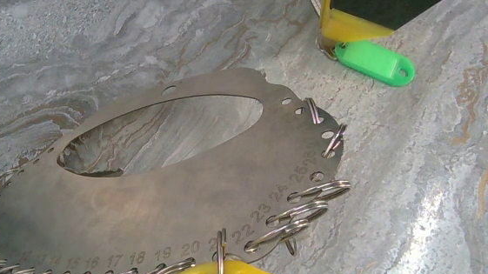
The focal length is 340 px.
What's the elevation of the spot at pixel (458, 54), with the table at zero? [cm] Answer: 0.0
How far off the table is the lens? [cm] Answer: 17.9
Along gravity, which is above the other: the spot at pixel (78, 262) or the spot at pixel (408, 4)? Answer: spot at pixel (408, 4)
